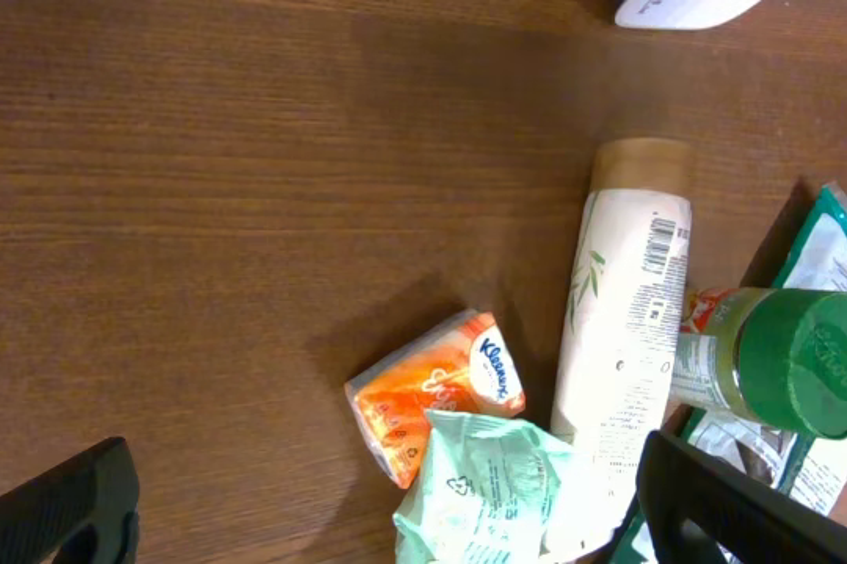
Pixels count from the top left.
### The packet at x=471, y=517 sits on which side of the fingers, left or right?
right

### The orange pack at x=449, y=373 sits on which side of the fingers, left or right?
right

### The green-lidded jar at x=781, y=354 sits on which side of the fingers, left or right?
right

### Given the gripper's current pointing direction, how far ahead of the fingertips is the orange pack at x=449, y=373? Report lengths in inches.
about 4.5 in

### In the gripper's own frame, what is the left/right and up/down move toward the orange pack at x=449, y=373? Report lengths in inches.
right by 1.0 in, then down by 2.5 in

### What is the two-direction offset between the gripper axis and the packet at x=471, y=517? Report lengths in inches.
right by 1.4 in, then down by 4.3 in

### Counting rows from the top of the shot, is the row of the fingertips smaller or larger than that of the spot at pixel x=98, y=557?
smaller

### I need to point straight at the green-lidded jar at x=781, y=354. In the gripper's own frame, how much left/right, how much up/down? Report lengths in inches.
right by 6.7 in, then down by 2.0 in

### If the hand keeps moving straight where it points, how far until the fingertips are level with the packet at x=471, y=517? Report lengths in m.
about 0.077 m

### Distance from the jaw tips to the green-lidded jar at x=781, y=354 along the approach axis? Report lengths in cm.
about 11.2 cm

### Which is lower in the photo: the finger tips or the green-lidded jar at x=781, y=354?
the finger tips

